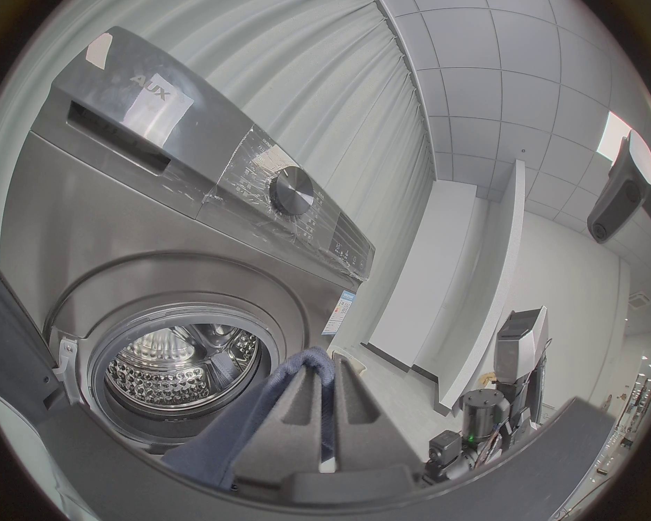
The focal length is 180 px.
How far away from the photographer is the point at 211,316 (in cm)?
19.4

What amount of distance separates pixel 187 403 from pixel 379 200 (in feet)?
5.462

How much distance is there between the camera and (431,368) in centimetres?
207.1

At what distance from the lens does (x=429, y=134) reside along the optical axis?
6.165 ft

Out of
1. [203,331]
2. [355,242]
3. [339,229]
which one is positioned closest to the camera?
[339,229]

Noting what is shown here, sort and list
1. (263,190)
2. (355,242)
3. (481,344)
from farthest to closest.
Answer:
(481,344) > (355,242) > (263,190)

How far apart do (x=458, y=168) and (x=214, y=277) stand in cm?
323.1

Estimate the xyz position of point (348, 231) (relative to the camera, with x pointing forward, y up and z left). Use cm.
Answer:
(33.4, 5.5, -4.2)

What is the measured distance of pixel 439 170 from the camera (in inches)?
96.44

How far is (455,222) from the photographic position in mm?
2319

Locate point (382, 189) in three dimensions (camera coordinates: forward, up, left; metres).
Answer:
(1.445, 0.607, -0.484)

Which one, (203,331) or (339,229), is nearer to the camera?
(339,229)

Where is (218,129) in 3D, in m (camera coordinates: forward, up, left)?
(0.134, 0.127, 0.103)

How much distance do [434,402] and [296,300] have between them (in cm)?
210.9

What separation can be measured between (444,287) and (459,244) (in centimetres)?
67.2

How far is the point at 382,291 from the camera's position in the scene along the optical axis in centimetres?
224.2

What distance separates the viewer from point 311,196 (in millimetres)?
228

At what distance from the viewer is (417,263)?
2453 millimetres

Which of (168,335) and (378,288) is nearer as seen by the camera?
(168,335)

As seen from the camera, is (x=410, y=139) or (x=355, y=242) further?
(x=410, y=139)

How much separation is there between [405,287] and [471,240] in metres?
1.249

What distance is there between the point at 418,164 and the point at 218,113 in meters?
2.423

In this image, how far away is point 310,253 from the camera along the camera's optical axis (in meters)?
0.274
